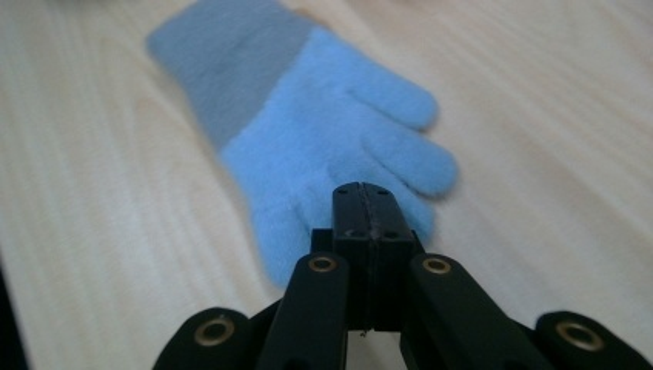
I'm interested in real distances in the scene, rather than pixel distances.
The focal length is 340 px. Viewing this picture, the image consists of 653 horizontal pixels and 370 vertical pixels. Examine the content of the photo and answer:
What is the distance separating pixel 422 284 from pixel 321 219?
39 mm

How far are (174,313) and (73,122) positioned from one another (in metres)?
0.097

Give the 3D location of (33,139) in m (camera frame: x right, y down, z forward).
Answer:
(-0.126, -0.019, 0.143)

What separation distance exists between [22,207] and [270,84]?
11.0 cm

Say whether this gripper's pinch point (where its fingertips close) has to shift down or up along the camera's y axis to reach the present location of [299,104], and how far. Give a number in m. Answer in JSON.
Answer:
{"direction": "up", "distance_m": 0.036}

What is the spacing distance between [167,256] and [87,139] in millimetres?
66

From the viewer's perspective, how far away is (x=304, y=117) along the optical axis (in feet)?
0.389

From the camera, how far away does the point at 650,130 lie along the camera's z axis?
0.123m

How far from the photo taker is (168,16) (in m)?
0.161

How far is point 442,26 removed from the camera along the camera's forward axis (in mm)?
146

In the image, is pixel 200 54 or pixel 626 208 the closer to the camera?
pixel 626 208

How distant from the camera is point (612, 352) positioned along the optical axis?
0.050 meters

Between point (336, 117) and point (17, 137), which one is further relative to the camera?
point (17, 137)

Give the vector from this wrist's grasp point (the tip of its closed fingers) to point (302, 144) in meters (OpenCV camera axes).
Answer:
(-0.017, -0.020, 0.001)

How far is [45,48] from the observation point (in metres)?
0.161

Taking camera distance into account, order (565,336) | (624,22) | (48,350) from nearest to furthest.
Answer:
(565,336), (48,350), (624,22)

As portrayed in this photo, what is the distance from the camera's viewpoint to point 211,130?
127 millimetres

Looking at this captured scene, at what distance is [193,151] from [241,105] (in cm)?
2.8

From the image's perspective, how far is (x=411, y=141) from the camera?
10.8 cm

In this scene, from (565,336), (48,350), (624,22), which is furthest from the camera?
(624,22)

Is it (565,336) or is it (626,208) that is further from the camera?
(626,208)

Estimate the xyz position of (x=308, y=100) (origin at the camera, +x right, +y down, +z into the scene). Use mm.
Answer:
(-6, -31, 123)

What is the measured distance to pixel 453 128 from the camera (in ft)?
0.421

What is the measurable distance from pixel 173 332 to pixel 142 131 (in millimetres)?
81

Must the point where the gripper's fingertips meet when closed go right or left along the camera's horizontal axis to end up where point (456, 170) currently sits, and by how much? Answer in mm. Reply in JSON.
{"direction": "right", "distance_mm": 39}

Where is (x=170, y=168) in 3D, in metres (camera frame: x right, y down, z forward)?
(-0.062, -0.006, 0.132)

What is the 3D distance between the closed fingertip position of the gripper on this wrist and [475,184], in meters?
0.046
